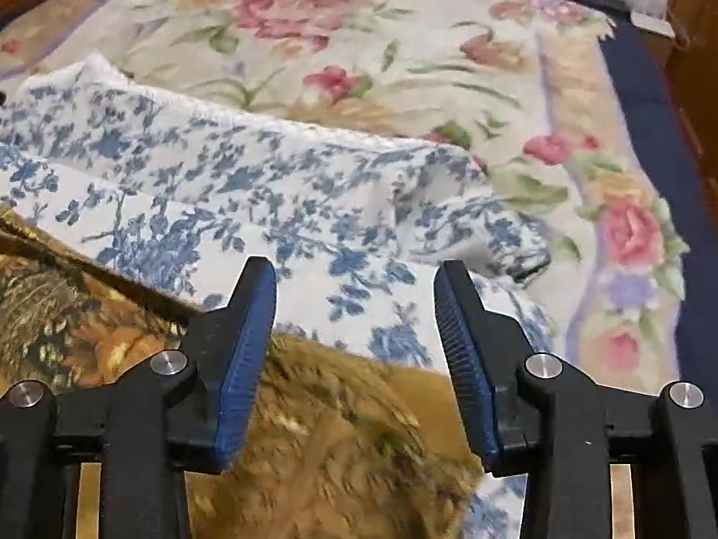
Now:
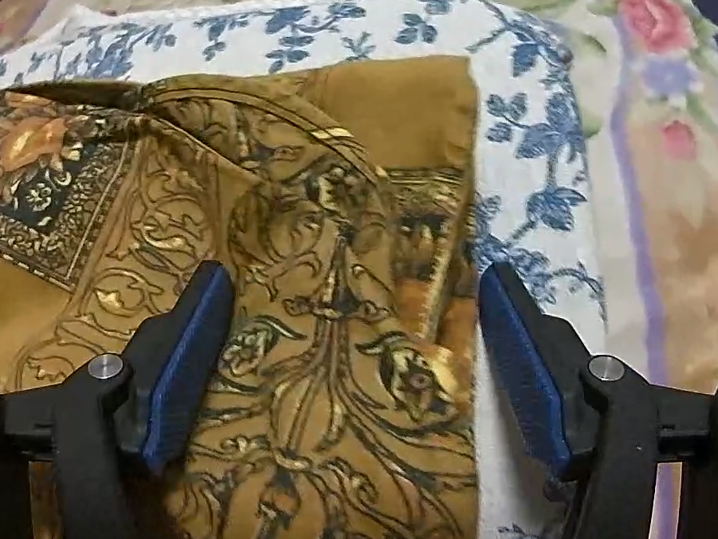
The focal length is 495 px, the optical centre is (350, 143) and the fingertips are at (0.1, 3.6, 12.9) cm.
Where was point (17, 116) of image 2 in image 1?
[108, 318]
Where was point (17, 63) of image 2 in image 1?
[71, 181]
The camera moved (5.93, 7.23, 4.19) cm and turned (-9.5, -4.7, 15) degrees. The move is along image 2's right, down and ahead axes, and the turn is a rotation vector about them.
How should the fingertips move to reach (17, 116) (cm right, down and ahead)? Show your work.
Same point in image 1: (108, 318)
Lens distortion: too large to triangulate
Depth ≈ 15.0 cm
Right of the camera ≈ -12.1 cm
Down from the camera ≈ -1.0 cm
Offset = (right, down, depth) - fingertips = (-12.1, -1.0, 15.0) - (0.1, 3.6, 12.9) = (-12.2, -4.6, 2.1) cm
Is that point where the fingertips would close? no
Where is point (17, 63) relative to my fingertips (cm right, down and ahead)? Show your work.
Same point in image 1: (71, 181)
Lens distortion: too large to triangulate
Depth ≈ 25.4 cm
Right of the camera ≈ -20.6 cm
Down from the camera ≈ -5.0 cm
Offset = (right, down, depth) - fingertips = (-20.6, -5.0, 25.4) - (0.1, 3.6, 12.9) = (-20.7, -8.6, 12.5) cm
Is that point where the fingertips would close? no
